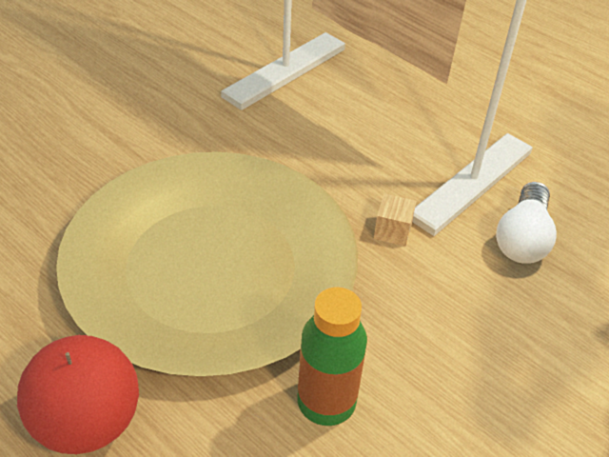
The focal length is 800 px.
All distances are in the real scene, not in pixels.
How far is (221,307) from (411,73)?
0.382 meters

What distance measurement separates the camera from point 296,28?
929mm

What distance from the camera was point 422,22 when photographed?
2.227 ft

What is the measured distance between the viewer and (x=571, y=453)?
0.566m

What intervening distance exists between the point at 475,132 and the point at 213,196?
28.0 cm

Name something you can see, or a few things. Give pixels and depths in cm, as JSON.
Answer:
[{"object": "bulb", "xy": [527, 226], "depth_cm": 65.7}, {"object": "block", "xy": [394, 219], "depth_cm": 68.0}, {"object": "bottle", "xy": [331, 358], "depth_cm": 51.6}, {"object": "plate", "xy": [205, 262], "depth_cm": 67.0}]

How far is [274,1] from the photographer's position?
3.174 feet

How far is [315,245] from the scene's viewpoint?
2.231ft

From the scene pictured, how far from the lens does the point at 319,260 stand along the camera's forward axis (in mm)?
668

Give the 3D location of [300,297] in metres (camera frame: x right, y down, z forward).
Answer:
(-0.003, 0.056, 0.643)

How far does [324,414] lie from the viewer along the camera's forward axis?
56.2 centimetres

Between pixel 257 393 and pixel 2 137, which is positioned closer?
pixel 257 393

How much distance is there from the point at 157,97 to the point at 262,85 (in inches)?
4.28

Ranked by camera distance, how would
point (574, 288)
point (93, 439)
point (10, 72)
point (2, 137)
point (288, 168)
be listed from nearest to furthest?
point (93, 439), point (574, 288), point (288, 168), point (2, 137), point (10, 72)

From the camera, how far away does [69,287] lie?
0.624 meters

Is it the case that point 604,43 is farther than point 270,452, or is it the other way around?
point 604,43

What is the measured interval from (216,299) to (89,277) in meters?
0.102

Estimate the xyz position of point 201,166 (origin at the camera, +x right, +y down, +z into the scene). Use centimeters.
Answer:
(-9.4, -5.7, 73.0)
